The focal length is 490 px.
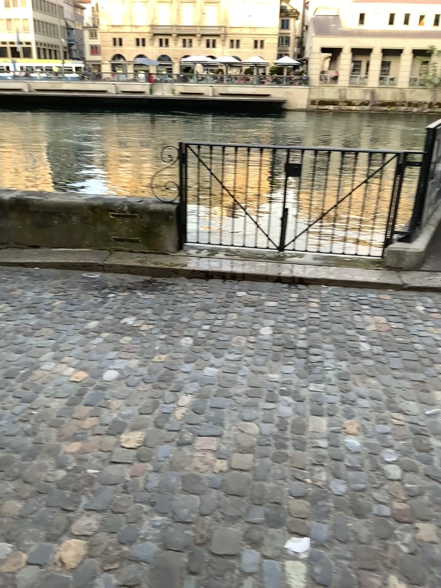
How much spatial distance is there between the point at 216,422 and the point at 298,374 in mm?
672

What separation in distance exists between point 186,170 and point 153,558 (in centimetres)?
376

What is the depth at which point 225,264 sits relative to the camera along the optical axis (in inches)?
181

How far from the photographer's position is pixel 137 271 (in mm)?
4547

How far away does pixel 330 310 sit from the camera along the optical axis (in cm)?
375

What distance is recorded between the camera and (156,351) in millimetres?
3111

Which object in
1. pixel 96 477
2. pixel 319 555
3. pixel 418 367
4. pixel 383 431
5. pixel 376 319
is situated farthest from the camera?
pixel 376 319

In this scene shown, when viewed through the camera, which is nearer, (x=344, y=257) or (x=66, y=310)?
(x=66, y=310)

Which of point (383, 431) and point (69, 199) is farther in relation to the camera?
point (69, 199)

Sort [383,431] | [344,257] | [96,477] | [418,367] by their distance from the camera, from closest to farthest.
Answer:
[96,477], [383,431], [418,367], [344,257]

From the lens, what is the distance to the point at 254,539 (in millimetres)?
1756

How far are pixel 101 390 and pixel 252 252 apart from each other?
2510 millimetres

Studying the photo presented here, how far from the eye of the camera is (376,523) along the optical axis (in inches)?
71.9

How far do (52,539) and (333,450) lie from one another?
121 centimetres

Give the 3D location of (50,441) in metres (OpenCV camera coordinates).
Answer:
(-0.79, 0.68, 2.26)

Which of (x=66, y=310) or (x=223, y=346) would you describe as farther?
(x=66, y=310)

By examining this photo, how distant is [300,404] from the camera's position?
2564mm

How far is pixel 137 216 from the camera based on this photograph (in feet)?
15.6

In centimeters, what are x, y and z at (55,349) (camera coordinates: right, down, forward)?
(-105, 36, 311)

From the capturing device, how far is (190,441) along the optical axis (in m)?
2.27

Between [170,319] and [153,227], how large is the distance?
1468 millimetres

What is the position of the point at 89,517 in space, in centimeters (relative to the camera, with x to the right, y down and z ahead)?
(-49, 84, 183)

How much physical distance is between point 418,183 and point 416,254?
64cm
